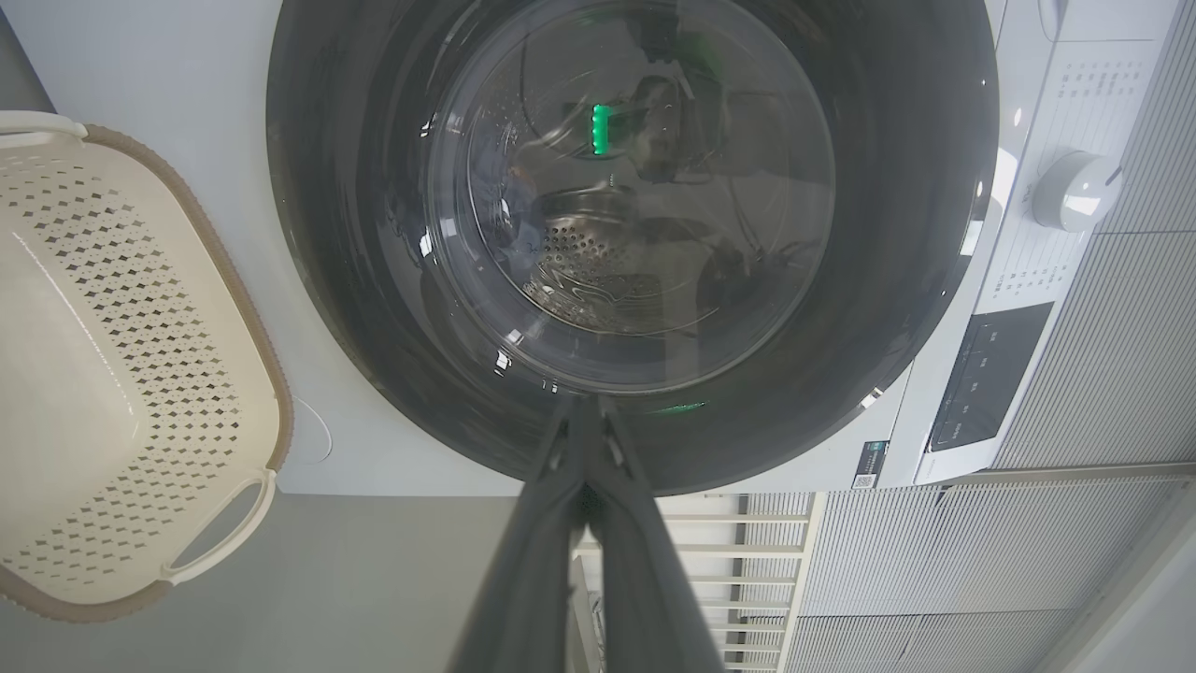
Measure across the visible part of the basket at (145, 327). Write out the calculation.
Actual span ≈ 30.0 cm
Edges: (145, 148), (145, 604)
Span in pixels = 604 − 148 = 456 px
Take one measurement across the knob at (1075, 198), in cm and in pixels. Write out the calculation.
Actual span ≈ 5.3 cm
Edges: (1067, 231), (1087, 152)
Span in pixels = √((1087 − 1067)² + (231 − 152)²) = 81 px
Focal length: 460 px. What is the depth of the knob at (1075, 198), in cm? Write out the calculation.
Distance = focal length × actual span ÷ span in pixels = 460 × 5.3 ÷ 81 = 30.1 cm
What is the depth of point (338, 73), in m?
0.270
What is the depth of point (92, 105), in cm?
31.8
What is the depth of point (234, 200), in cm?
34.6
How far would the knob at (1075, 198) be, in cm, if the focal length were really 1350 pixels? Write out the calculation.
Distance = focal length × actual span ÷ span in pixels = 1350 × 5.3 ÷ 81 = 88.3 cm
